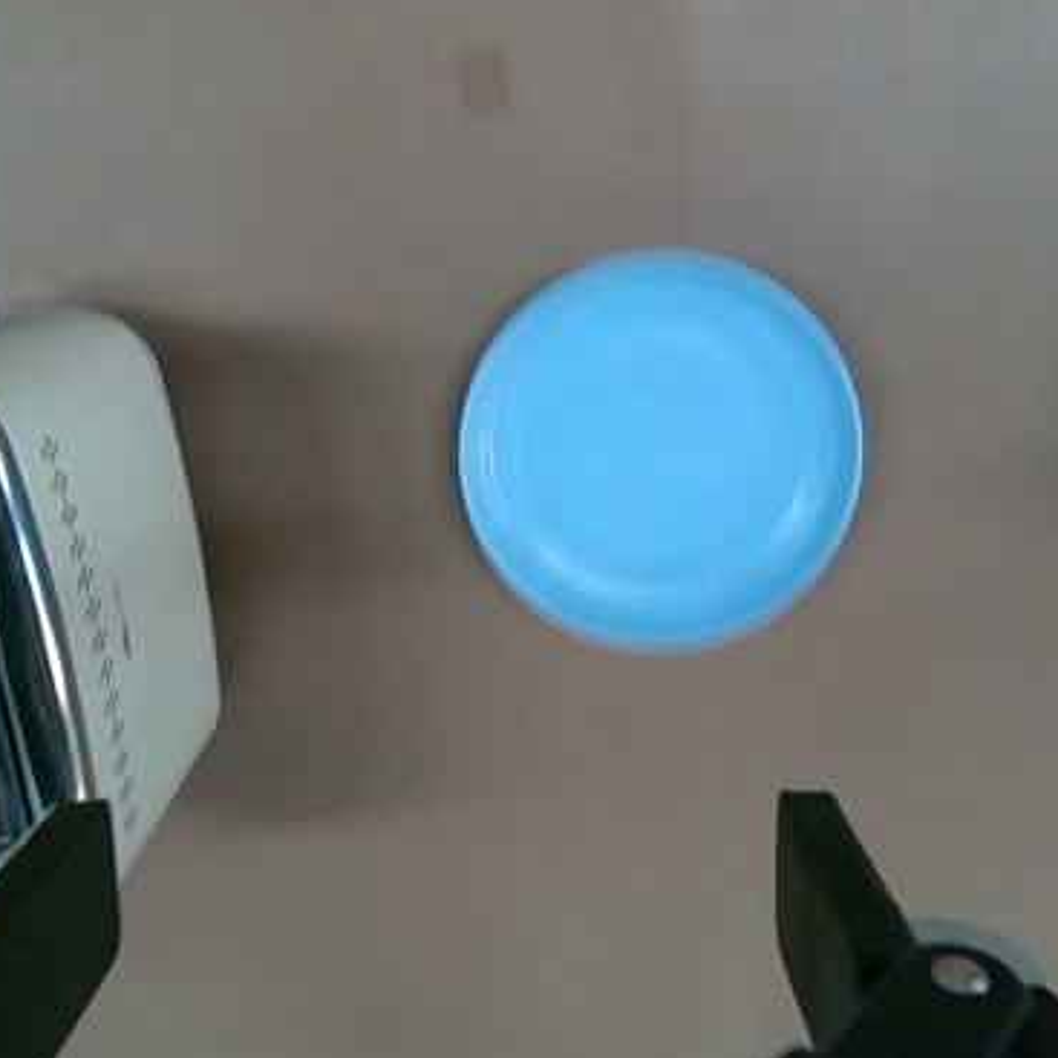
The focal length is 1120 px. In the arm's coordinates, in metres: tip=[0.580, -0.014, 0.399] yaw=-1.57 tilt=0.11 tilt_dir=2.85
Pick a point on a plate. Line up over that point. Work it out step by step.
Plate: pixel (661, 428)
Spot straight below the gripper: (528, 370)
Offset right in the picture ≈ 0.067 m
Offset up in the picture ≈ -0.032 m
Picture right, in the arm's axes = (cos(yaw), sin(yaw)) = (cos(-1.57), sin(-1.57)) = (0.001, -1.000)
Picture up, in the arm's axes = (-sin(yaw), cos(yaw)) = (1.000, 0.001)
Move = offset right × picture right + offset up × picture up = 0.067 × (0.001, -1.000) + (-0.032) × (1.000, 0.001) = (-0.032, -0.067) m
Target = tip + move = (0.580, -0.014) + (-0.032, -0.067) = (0.548, -0.081) m
Distance to move = √((-0.032)² + (-0.067)²) = 0.074 m
Lined up before moving (within 0.02 m)? 0.074 ≥ 0.02, so no
